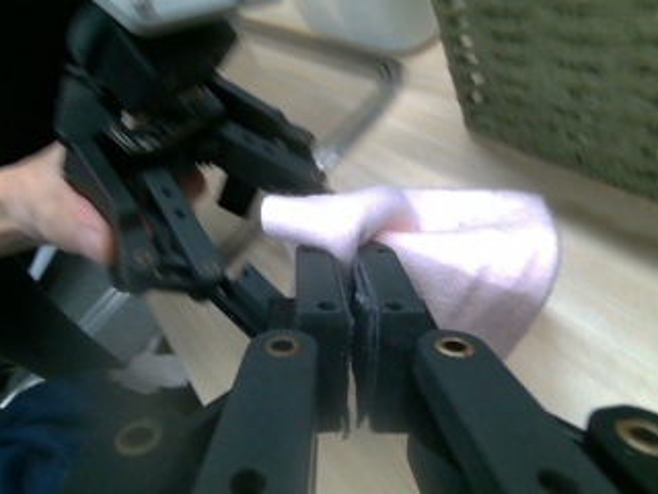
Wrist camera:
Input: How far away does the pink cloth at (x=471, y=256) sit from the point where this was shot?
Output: about 0.106 m
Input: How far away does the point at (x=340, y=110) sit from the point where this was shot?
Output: about 0.295 m
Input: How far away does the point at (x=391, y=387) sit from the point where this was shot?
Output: about 0.077 m
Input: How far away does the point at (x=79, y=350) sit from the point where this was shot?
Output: about 0.473 m
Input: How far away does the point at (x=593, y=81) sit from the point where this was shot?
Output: about 0.160 m
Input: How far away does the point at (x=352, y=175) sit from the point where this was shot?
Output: about 0.261 m
